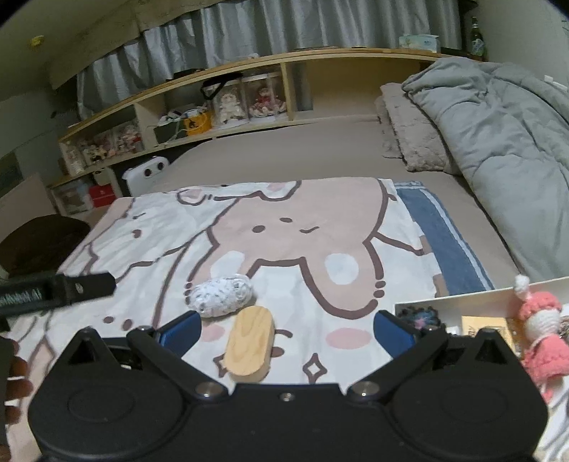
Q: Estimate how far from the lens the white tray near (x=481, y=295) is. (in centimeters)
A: Its depth is about 20.8cm.
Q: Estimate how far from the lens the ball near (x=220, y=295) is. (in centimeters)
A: Its depth is about 30.0cm.
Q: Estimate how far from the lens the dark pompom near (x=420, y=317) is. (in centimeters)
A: Its depth is about 19.7cm.
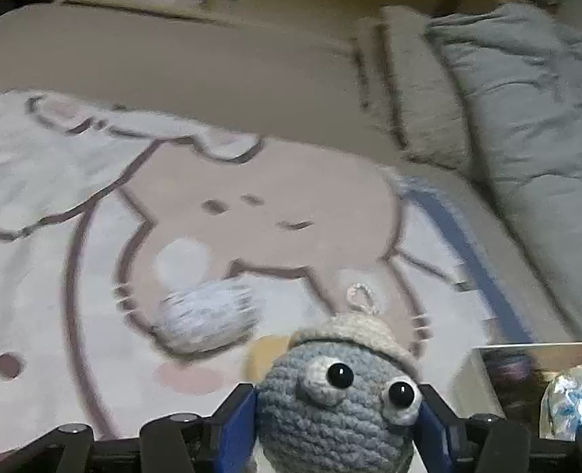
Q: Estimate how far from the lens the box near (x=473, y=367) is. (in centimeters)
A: Its depth is about 36.9cm.
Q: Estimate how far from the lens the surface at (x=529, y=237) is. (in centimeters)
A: Its depth is about 66.2cm.
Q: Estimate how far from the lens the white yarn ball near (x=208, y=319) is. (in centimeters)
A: Its depth is about 33.8cm.
